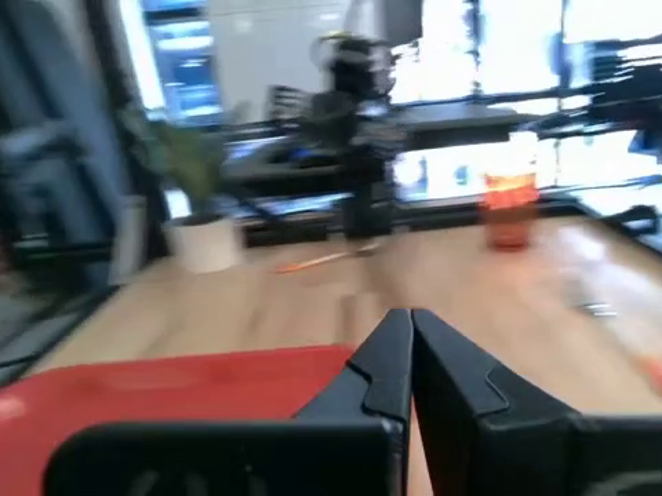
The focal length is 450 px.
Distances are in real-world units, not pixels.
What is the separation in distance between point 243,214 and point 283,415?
471 mm

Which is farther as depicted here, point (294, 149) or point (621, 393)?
point (294, 149)

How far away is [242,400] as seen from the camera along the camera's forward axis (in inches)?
15.41

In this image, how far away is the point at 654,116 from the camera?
7.180 feet

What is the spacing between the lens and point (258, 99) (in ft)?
10.134

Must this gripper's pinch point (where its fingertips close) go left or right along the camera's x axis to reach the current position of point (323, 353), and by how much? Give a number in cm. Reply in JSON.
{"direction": "left", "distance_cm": 2.6}

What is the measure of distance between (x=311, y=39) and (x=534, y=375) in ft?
9.683

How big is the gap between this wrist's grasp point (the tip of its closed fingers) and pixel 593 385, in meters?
0.324

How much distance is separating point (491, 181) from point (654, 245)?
23.0cm

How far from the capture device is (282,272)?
66.5 centimetres

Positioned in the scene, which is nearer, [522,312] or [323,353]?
[323,353]

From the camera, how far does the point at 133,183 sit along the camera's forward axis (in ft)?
2.451

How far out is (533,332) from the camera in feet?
1.415

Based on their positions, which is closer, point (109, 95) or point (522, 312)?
point (522, 312)

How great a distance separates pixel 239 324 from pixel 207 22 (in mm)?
3075

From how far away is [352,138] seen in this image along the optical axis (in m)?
0.558

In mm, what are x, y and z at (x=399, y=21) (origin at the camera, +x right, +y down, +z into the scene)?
(182, -600, 1178)

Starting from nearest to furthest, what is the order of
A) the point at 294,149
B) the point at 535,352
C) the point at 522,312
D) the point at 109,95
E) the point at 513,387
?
the point at 513,387, the point at 535,352, the point at 522,312, the point at 109,95, the point at 294,149

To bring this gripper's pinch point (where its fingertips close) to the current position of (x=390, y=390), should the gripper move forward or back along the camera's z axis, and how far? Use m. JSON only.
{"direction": "back", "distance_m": 0.042}

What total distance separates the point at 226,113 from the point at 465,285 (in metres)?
2.909

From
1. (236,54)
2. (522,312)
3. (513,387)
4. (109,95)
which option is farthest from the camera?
(236,54)

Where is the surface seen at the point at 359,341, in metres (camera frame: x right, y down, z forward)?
(0.030, 0.096, 0.462)

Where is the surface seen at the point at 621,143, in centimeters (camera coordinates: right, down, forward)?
(201.8, -72.5, 294.4)

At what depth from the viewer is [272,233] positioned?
78.3cm

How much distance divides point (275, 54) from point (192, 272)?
2.621 metres

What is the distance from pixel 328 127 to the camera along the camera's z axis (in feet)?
1.755

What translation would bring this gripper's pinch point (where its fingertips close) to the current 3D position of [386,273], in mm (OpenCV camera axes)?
(57, 16, 506)
